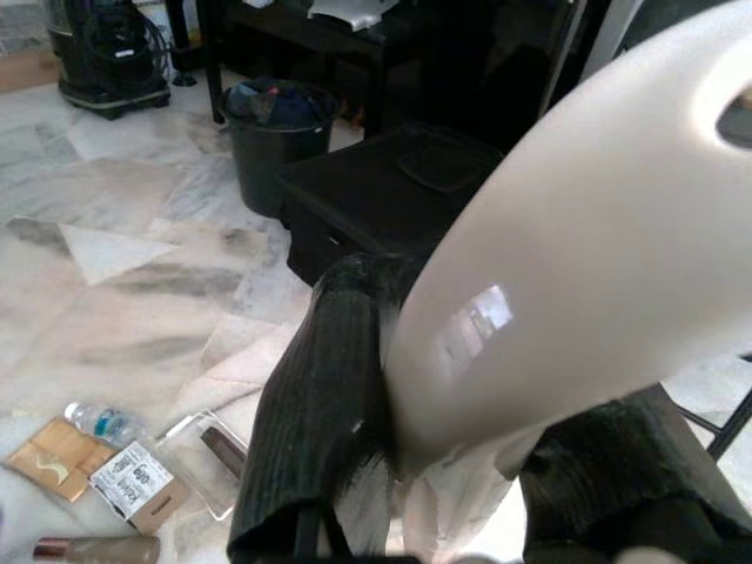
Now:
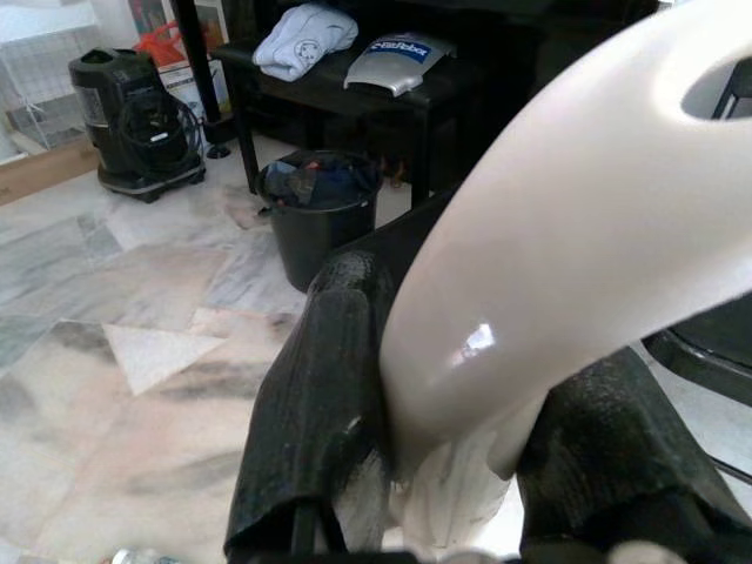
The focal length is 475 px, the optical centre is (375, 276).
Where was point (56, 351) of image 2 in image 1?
[11, 244]
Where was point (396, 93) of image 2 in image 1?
[355, 28]
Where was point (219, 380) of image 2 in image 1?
[170, 279]
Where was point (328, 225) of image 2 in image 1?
[283, 143]
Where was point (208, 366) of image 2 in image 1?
[161, 266]
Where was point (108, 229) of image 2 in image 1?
[67, 140]
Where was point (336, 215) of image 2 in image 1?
[291, 136]
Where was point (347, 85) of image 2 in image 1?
[310, 15]
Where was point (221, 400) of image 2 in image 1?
[171, 295]
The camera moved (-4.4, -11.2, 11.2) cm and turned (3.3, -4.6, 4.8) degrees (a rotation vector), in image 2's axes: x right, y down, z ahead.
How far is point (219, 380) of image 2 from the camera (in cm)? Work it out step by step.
In image 1: (170, 279)
Lens distortion: small
Corrected for the turn = (170, 279) rotated by (-3.3, 4.6, -4.8) degrees = (215, 321)
Parallax in y = 321 − 380 = -59 px
Pixels from centre = 321 − 276 = 45 px
Depth = (focal length × move down − pixels from centre × move ahead) / parallax = (475 × (-11.2) − 45 × 11.2) / (-59) = (-5320 − 504) / (-59) = -5824 / (-59) = 98.7 cm
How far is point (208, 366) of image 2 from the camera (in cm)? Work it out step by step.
In image 1: (161, 266)
Lens distortion: small
Corrected for the turn = (161, 266) rotated by (-3.3, 4.6, -4.8) degrees = (206, 309)
Parallax in y = 309 − 366 = -57 px
Pixels from centre = 309 − 276 = 33 px
Depth = (focal length × move down − pixels from centre × move ahead) / parallax = (475 × (-11.2) − 33 × 11.2) / (-57) = (-5320 − 369.6) / (-57) = -5689.6 / (-57) = 99.8 cm
